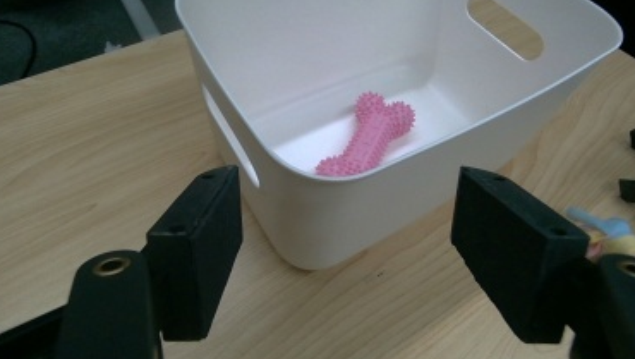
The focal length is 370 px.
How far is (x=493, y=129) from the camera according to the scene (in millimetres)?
207

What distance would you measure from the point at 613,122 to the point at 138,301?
507 millimetres

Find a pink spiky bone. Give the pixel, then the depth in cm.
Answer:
(364,134), 31.9 cm

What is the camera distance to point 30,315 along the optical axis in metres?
0.252

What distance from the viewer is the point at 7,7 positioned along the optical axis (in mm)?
1357

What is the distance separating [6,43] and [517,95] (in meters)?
1.623

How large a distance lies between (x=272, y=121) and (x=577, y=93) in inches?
14.04

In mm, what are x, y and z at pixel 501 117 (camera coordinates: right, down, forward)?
(98, -33, 198)

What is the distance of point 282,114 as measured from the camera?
35.9 centimetres

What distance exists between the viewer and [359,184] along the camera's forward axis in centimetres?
17.0

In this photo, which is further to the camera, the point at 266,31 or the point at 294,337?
the point at 266,31

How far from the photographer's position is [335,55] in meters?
0.355

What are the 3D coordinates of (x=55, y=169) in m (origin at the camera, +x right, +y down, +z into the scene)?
(-0.225, -0.009, 0.313)

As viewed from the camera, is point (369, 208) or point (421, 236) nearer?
point (369, 208)

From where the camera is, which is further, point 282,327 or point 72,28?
point 72,28

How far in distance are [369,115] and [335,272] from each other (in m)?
0.139

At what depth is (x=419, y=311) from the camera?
0.283 m

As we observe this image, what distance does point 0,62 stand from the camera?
3.986 feet
